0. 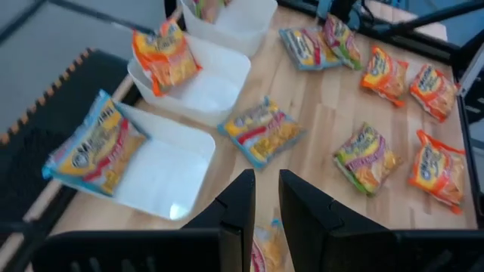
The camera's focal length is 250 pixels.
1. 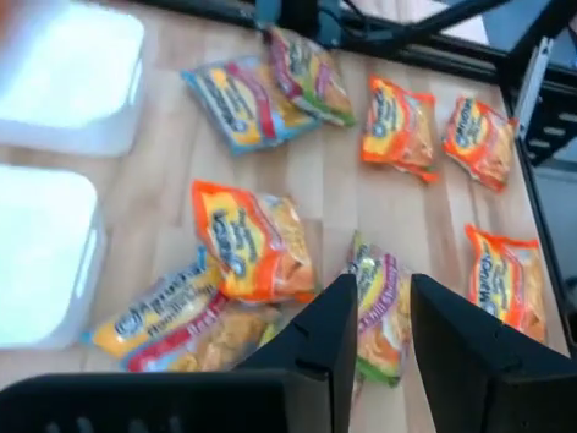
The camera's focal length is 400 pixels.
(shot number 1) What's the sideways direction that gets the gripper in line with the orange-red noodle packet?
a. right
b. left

a

